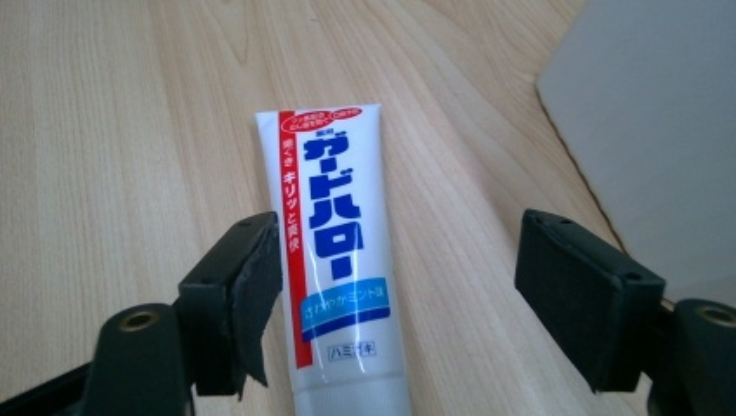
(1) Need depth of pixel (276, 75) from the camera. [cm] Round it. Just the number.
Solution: 21
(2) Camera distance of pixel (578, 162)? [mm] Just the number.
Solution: 193
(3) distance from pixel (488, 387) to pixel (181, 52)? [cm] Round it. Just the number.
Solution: 23
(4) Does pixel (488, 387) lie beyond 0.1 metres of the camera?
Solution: Yep.
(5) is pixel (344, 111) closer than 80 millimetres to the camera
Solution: Nope.
